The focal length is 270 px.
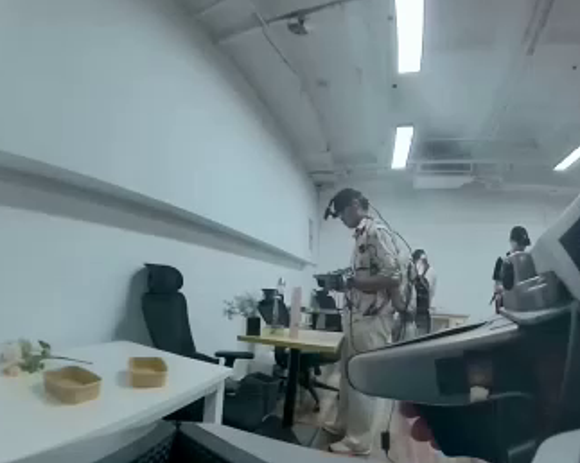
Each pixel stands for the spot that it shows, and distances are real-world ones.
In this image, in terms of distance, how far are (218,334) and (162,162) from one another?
1.418 metres

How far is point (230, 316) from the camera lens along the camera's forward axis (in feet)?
5.288

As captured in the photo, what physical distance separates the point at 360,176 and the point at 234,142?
3608 millimetres

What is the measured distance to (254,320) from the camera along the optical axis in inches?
66.13

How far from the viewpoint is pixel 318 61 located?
9.726ft

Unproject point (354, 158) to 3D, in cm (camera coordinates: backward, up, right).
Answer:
(-515.3, 127.4, 116.3)

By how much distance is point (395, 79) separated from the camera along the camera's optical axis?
3.333 m

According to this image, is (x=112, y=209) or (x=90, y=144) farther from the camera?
(x=112, y=209)

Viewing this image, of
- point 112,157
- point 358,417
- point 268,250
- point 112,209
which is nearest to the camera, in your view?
point 112,157

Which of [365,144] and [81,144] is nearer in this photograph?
[81,144]

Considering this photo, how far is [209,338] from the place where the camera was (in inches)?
75.40

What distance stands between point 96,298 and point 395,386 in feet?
4.165

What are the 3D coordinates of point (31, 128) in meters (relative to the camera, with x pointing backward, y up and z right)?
(-0.648, 0.422, -0.829)

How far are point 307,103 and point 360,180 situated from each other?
8.454ft

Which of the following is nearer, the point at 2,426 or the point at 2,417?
the point at 2,426

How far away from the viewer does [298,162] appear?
455.0 centimetres

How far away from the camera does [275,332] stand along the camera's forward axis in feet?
6.000

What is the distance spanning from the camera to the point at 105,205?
110.7cm

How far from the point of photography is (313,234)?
16.751 ft

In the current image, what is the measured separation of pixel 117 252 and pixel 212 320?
106.4 cm

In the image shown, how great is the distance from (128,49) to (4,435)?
1.687m

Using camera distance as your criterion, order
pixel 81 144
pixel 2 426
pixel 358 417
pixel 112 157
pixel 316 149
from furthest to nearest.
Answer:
pixel 316 149
pixel 358 417
pixel 112 157
pixel 81 144
pixel 2 426

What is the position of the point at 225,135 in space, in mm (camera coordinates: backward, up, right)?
(-2141, 776, -468)
